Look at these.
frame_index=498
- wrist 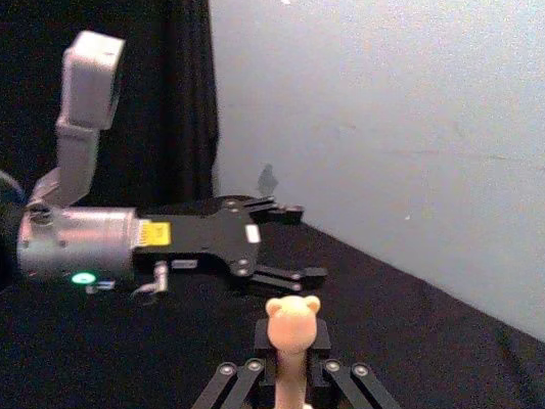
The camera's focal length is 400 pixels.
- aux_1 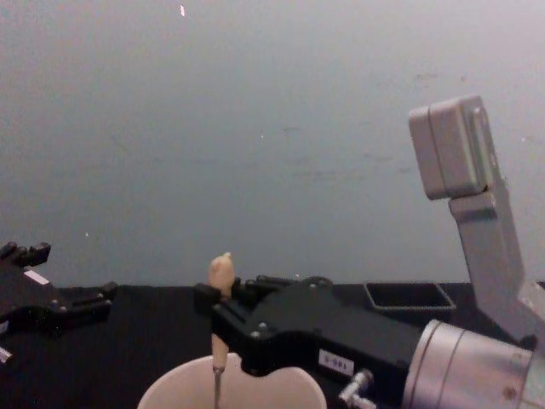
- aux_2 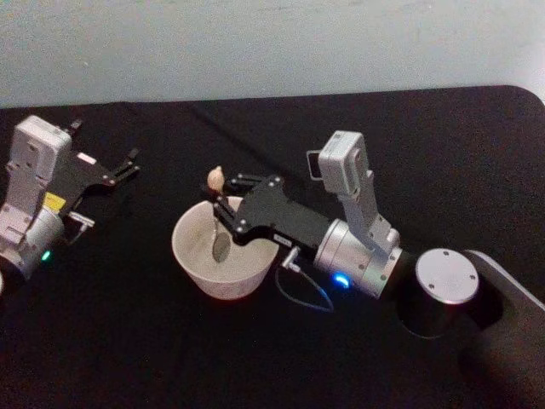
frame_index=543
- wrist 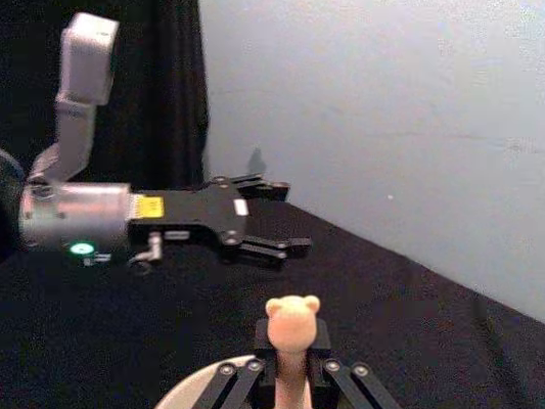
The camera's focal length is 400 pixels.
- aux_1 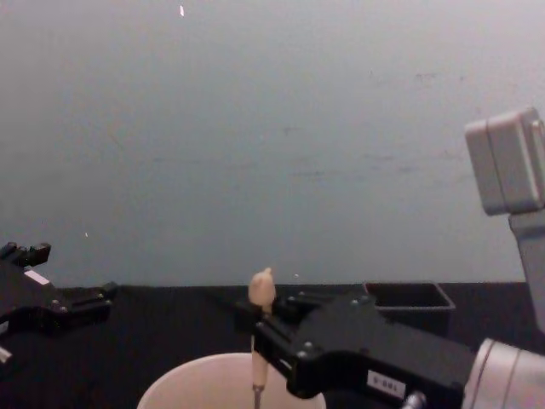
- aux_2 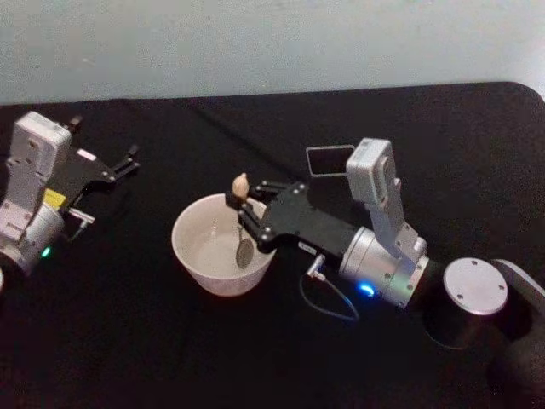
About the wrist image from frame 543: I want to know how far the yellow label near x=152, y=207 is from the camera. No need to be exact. 33 centimeters
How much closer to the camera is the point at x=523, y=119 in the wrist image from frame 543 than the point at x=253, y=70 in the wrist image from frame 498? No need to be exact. 37 centimeters
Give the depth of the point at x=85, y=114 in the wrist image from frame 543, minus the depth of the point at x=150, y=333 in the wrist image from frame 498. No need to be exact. -18 centimeters
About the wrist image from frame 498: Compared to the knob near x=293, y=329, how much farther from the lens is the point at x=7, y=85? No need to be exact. 63 centimeters
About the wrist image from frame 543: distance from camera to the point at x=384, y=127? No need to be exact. 56 centimeters
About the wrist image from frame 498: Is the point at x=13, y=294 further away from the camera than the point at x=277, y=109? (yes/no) no
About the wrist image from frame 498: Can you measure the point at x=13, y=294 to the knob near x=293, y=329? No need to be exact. 48 centimeters
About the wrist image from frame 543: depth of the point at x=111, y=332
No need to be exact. 41 centimeters
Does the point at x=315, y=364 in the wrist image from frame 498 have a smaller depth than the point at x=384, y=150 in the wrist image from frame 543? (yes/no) yes
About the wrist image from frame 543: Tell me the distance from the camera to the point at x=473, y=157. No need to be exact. 46 centimeters
